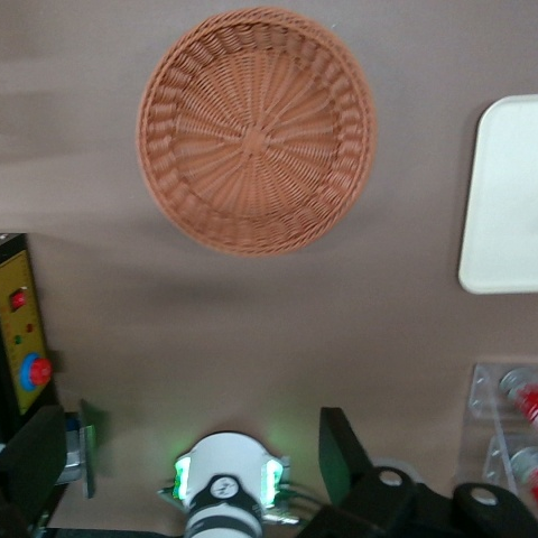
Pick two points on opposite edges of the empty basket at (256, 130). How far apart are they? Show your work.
Actual span ≈ 29.3 cm
Edges: (137, 131), (377, 131)
Span in pixels = 377 - 137 = 240 px
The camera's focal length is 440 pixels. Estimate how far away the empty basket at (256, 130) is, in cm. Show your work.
Depth = focal length · actual span / span in pixels = 440 · 29.3 / 240 = 53.7 cm
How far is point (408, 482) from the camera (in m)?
0.102
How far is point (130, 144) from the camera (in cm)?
59.8
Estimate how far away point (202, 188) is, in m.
0.608
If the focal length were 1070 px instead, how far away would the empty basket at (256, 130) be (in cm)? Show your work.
Depth = focal length · actual span / span in pixels = 1070 · 29.3 / 240 = 130.6 cm
